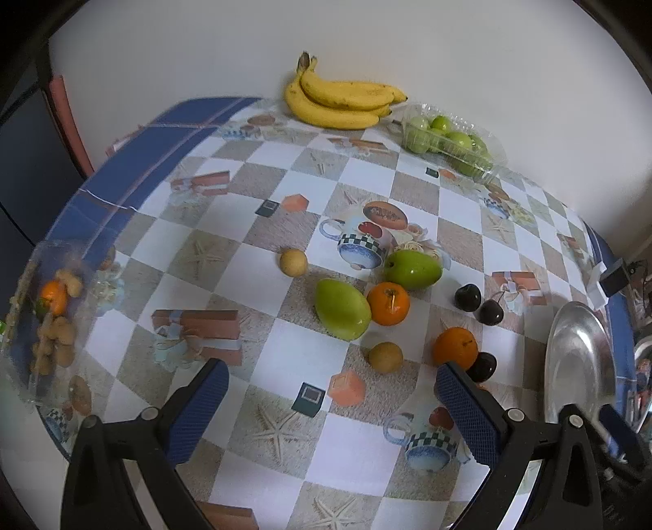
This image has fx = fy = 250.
Operator: How far is pixel (454, 216) from me, looking through this camera, in cm?
Robot: Somewhere near 28.7 cm.
Operator: From this vantage point, how far off is pixel (403, 448), in cm?
Robot: I'd estimate 16.7 cm.
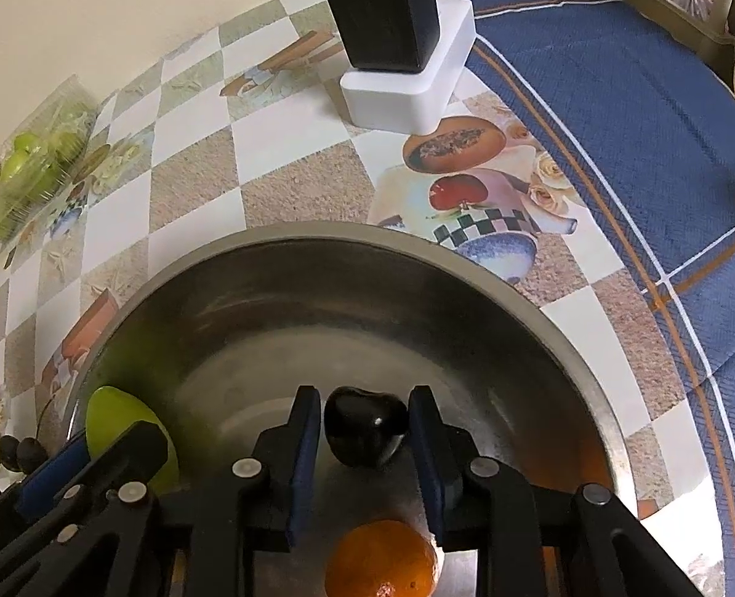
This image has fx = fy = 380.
Operator: How far is pixel (530, 67) from me, looking through this camera, in cm?
Robot: Somewhere near 18.4 cm.
Operator: From this vantage point, how far off is pixel (491, 330), in cm?
Robot: I'd estimate 11.6 cm.
